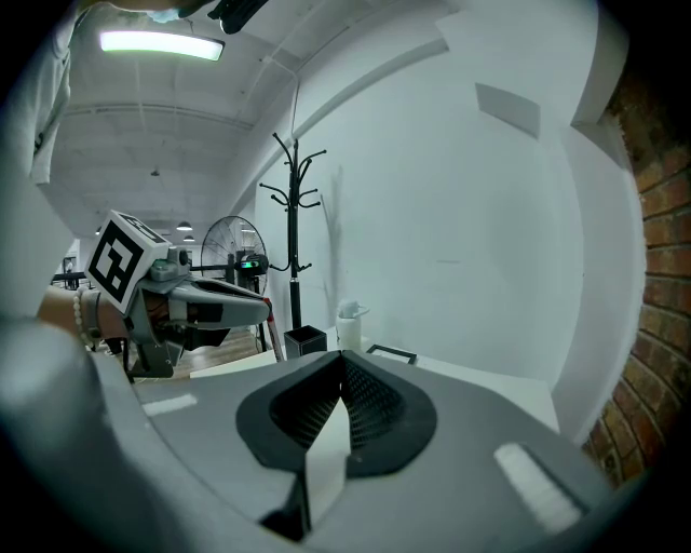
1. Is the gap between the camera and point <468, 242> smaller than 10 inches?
no
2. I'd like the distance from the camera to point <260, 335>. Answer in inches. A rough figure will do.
roughly 46 inches
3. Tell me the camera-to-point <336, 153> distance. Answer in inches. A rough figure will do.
roughly 34 inches
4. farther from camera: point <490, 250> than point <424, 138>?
no
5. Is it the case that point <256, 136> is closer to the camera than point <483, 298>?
no
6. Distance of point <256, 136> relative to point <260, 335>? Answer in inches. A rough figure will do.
roughly 111 inches
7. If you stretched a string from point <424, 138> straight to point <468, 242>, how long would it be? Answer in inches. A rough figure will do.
roughly 18 inches
